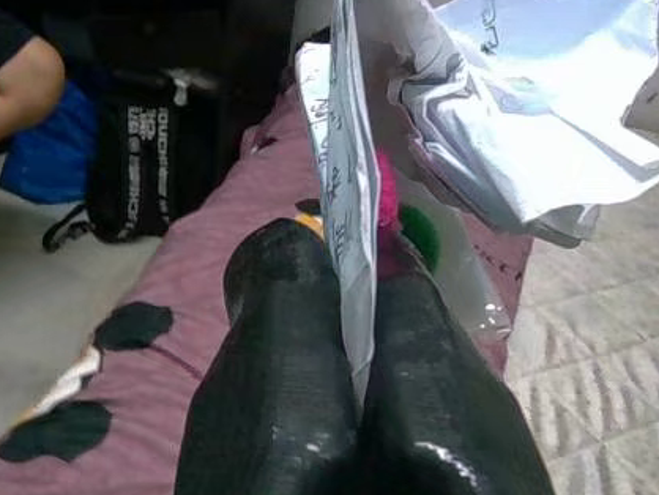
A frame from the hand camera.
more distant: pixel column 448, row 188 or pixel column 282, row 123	Pixel column 282, row 123
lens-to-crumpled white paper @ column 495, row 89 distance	11.1 centimeters
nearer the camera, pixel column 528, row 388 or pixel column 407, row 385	Pixel column 407, row 385
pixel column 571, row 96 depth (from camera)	11.0 centimeters
